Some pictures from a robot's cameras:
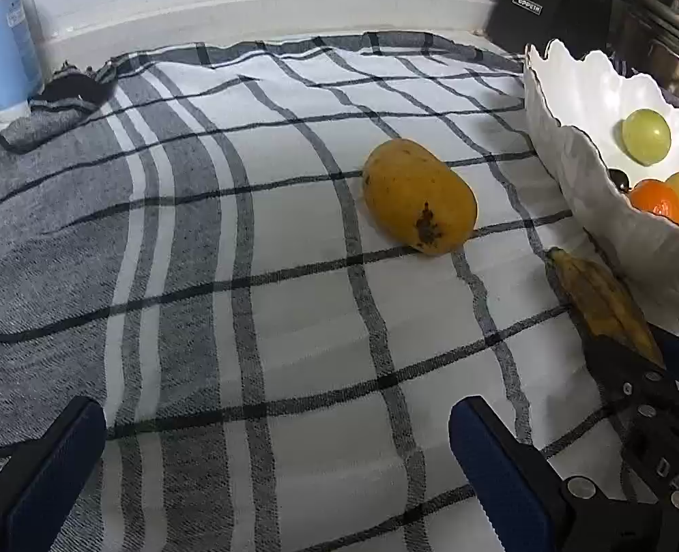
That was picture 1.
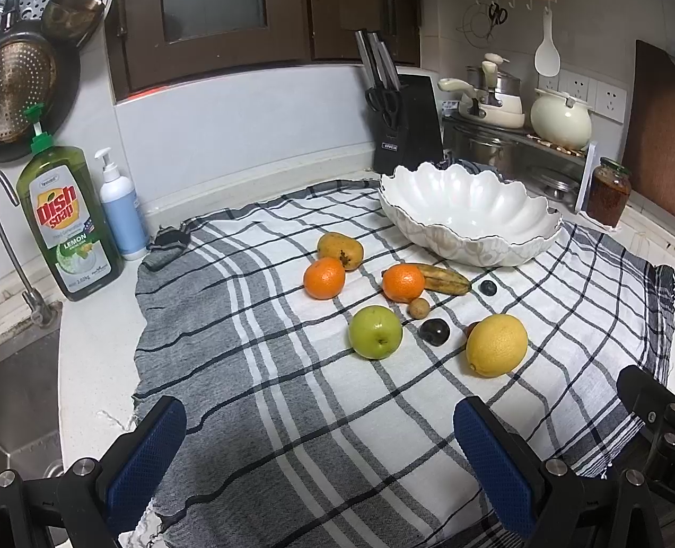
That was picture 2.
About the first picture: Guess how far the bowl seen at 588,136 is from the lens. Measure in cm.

16.7 cm

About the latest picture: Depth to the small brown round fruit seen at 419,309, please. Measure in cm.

32.7 cm

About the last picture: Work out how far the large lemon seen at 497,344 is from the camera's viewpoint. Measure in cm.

25.1 cm

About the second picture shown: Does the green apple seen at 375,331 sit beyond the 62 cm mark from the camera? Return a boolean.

false

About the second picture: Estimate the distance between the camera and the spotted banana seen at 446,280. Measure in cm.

35.6 cm

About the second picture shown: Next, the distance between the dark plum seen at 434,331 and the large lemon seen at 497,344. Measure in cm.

6.7 cm

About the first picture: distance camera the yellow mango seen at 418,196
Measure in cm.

18.2 cm

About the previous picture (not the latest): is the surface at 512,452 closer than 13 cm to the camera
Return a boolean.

true

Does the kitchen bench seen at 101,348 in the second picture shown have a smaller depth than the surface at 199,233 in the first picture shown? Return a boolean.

false

